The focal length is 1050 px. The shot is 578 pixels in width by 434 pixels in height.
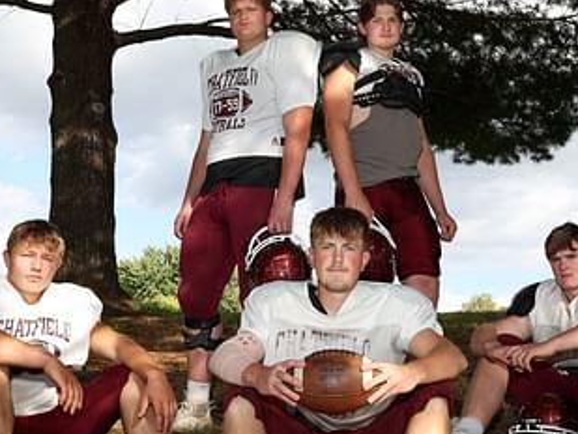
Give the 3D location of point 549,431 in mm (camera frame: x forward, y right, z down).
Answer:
(4942, 1232, 1015)

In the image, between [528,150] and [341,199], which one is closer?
[341,199]

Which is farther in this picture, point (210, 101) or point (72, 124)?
point (72, 124)

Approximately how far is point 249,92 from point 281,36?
0.34m

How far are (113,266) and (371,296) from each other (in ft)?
29.6

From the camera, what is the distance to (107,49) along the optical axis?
44.0 ft

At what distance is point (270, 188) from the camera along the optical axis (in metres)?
5.67

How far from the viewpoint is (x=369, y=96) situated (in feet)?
19.0

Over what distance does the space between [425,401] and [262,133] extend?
2.00 meters

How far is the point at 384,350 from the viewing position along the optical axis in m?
4.38

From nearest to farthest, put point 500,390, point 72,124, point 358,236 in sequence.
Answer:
point 358,236 < point 500,390 < point 72,124

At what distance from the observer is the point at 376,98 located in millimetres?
5778

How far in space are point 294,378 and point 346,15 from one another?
10.1m

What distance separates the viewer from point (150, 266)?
154 feet

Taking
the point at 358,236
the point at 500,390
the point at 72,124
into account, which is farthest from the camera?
the point at 72,124

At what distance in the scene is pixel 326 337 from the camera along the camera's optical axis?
4382mm

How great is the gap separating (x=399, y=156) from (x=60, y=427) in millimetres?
2297

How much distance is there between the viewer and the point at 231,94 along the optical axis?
18.9 feet

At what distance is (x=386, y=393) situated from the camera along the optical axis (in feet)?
13.2

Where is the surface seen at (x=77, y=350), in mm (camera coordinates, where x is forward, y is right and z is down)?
(4876, -976, 618)

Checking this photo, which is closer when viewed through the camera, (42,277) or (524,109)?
(42,277)

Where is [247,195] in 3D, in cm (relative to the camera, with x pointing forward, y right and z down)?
(565, -22, -11)

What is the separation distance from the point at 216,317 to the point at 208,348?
0.21 metres
